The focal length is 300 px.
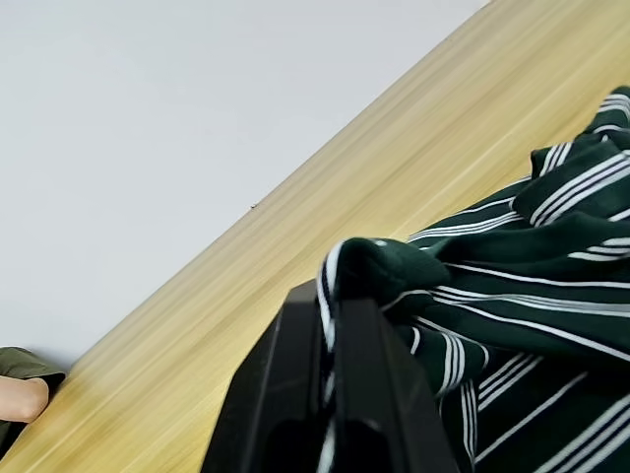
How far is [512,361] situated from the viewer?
0.398 feet

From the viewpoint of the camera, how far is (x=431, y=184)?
0.291m

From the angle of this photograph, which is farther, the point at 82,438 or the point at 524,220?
the point at 82,438

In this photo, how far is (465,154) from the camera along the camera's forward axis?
0.966 ft

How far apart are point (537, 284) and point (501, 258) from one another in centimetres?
2.0

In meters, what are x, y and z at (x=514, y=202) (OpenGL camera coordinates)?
(0.105, 0.029, -0.161)

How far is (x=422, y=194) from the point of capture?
11.30 inches

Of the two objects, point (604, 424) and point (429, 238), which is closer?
point (604, 424)

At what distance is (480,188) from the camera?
0.242 m

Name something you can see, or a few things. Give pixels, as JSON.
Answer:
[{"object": "cloth", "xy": [360, 266]}]

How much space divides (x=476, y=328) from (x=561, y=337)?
0.029 m

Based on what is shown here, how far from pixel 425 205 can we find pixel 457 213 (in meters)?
0.044

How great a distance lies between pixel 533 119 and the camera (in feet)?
0.884

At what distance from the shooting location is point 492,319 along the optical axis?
129 millimetres

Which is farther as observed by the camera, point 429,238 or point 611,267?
point 429,238

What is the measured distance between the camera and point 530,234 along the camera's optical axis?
141 millimetres

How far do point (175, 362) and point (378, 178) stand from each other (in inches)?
13.21

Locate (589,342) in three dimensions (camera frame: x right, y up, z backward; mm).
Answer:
(100, -32, -110)
